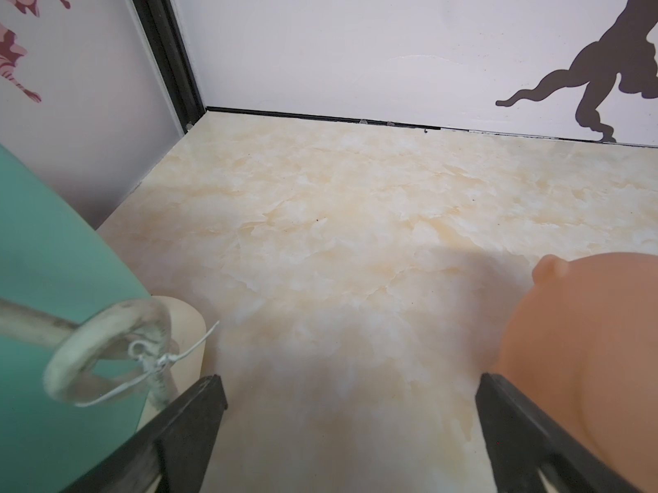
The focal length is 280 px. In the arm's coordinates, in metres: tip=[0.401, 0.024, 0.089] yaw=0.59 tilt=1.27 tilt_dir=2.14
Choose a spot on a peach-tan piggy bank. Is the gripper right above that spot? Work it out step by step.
Peach-tan piggy bank: at (647, 394)
Where the gripper would land: (341, 445)
Gap right in the picture ≈ 0.098 m
Gap up in the picture ≈ -0.002 m
Picture right, in the arm's axes = (cos(yaw), sin(yaw)) = (cos(0.59), sin(0.59)) = (0.831, 0.556)
Picture up, in the arm's axes = (-sin(yaw), cos(yaw)) = (-0.556, 0.831)
Move = gap right × picture right + gap up × picture up = 0.098 × (0.831, 0.556) + (-0.002) × (-0.556, 0.831) = (0.083, 0.053) m
Target = tip + move = (0.401, 0.024) + (0.083, 0.053) = (0.484, 0.077) m
Length of the move = √(0.083² + 0.053²) = 0.098 m
Lined up (within 0.02 m)? 0.098 ≥ 0.02, so no
